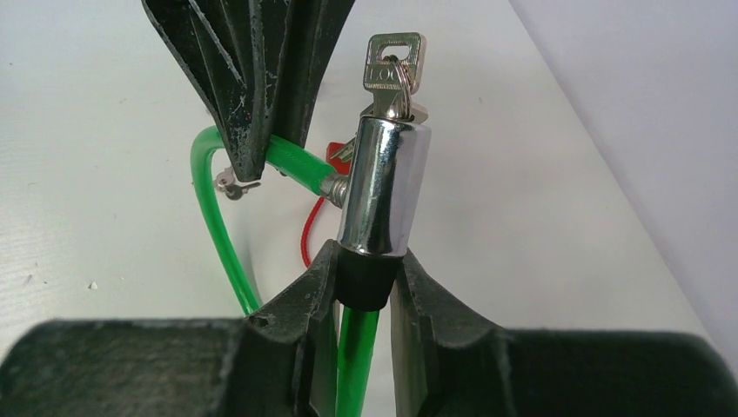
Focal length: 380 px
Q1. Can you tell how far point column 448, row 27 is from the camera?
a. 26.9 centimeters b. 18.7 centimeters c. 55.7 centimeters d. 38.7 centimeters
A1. c. 55.7 centimeters

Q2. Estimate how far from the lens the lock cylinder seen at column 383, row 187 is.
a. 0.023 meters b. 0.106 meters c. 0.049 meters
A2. b. 0.106 meters

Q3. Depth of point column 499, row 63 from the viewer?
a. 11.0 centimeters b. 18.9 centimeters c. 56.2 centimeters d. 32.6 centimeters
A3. c. 56.2 centimeters

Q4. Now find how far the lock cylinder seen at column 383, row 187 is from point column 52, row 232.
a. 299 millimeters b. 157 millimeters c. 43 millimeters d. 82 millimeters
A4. a. 299 millimeters

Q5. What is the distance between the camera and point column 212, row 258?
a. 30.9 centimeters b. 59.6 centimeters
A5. a. 30.9 centimeters

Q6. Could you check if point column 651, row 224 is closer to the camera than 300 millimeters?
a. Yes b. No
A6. b. No

